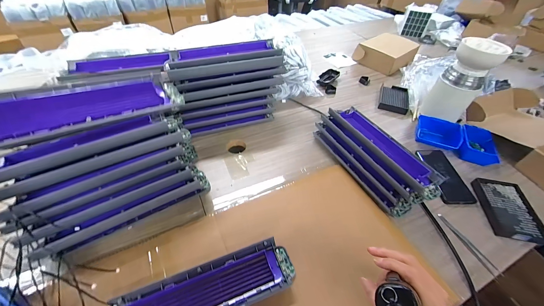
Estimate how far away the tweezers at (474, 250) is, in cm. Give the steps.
Opposite edges: (440, 214), (499, 275)
Actual size across the view ≈ 16.8 cm
Size in pixels = √((499 - 440)² + (275 - 214)²) = 85 px
Focal length ≈ 230 px
Distance = focal length · actual size / size in pixels = 230 · 16.8 / 85 = 45.5 cm
